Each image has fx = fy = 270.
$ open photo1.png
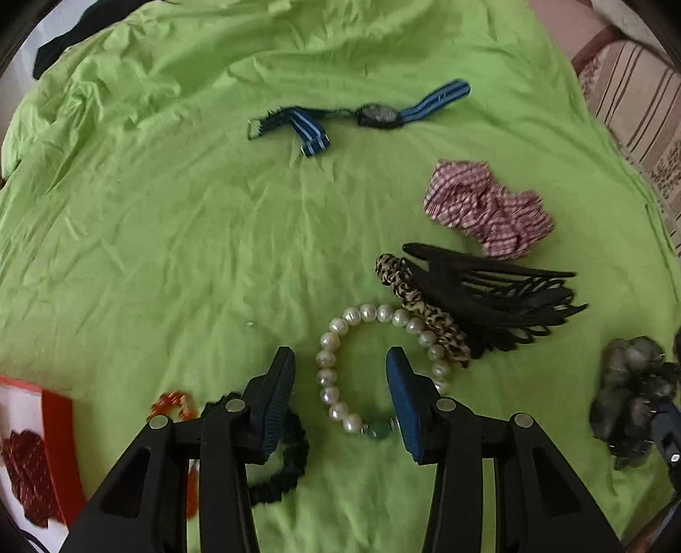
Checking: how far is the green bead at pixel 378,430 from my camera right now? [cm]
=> Roughly 10.9 cm.
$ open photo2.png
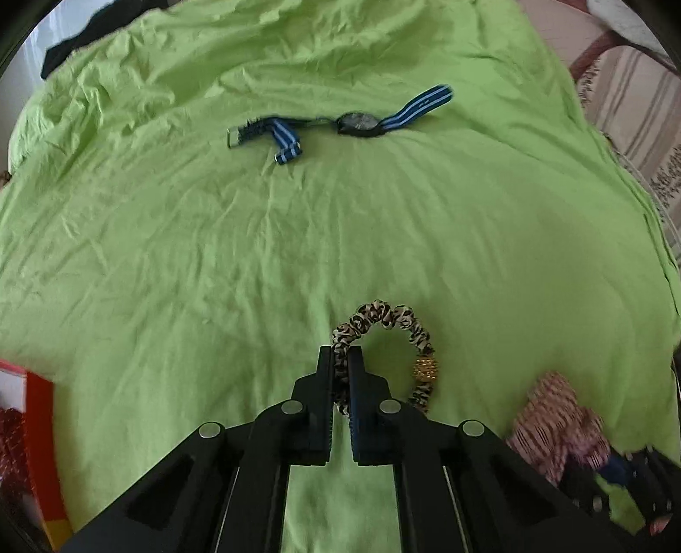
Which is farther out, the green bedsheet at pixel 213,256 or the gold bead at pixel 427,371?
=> The green bedsheet.
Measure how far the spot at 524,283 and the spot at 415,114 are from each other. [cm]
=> Roughly 18.4 cm.
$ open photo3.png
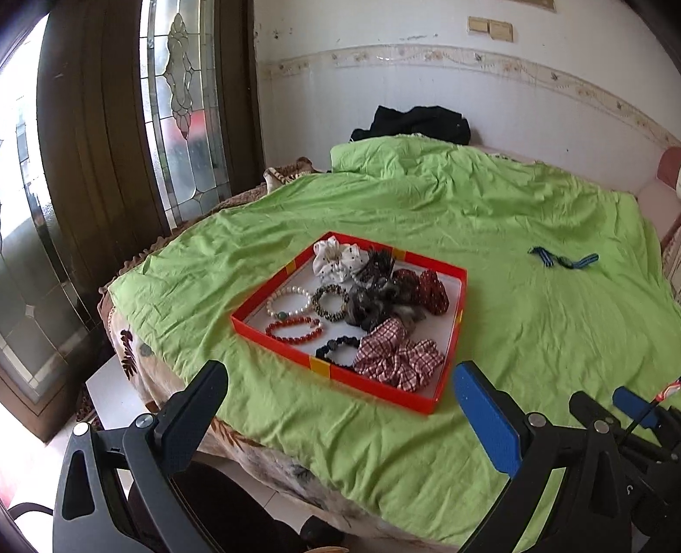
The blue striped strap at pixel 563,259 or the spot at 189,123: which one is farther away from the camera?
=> The spot at 189,123.
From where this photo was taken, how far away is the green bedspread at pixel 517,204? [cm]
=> Roughly 58.4 cm.
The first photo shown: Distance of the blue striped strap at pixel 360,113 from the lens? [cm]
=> Roughly 22.1 cm.
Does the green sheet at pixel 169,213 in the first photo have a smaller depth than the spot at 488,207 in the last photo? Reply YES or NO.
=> YES.
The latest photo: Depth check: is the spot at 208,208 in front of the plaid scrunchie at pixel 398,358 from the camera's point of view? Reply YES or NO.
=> NO.
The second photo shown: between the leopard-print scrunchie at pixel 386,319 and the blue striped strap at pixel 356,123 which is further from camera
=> The blue striped strap.
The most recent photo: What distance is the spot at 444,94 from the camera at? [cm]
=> Roughly 77.8 cm.
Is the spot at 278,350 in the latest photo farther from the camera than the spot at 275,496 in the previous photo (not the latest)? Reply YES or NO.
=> YES.
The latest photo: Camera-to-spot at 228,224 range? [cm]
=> Roughly 57.1 cm.
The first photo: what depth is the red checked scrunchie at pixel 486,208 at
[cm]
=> Roughly 14.4 cm.
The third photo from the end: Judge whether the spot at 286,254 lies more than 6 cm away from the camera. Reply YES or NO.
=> YES.
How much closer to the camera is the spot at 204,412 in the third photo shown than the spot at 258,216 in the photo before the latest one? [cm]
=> 8.6 cm.
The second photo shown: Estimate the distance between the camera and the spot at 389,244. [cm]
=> Roughly 16.2 cm.
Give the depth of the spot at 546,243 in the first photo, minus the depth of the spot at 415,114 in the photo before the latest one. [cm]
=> -5.6 cm.
